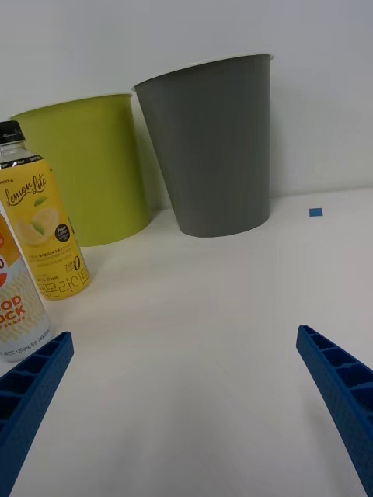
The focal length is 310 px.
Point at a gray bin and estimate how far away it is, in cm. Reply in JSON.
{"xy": [210, 140], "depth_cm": 40.0}
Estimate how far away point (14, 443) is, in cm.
9.5
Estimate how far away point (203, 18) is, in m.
0.488
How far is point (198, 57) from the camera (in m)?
0.514
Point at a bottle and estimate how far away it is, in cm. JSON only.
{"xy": [29, 192], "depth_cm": 32.4}
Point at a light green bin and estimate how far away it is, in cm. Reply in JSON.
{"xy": [93, 156], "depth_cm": 47.3}
